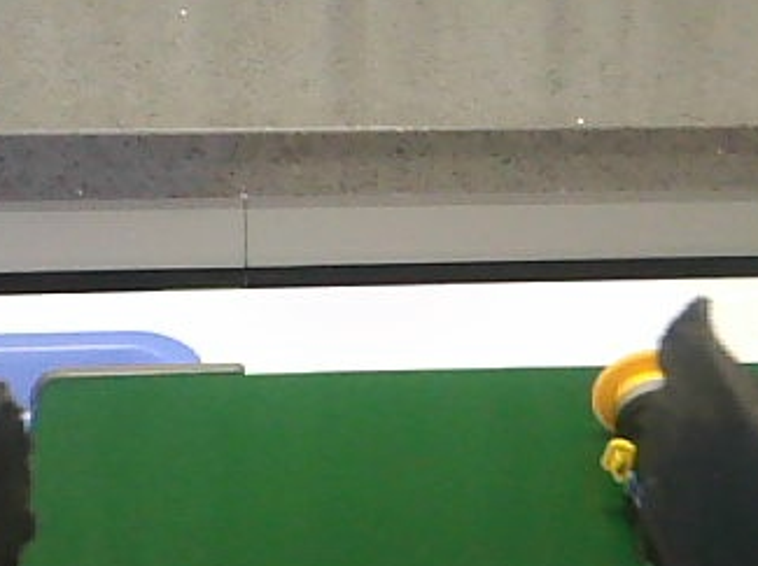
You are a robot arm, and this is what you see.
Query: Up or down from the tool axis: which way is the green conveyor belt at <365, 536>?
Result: Down
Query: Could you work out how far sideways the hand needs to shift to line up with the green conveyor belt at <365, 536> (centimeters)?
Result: Right 1.0 centimeters
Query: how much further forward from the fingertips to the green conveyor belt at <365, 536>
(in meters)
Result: About 0.202 meters
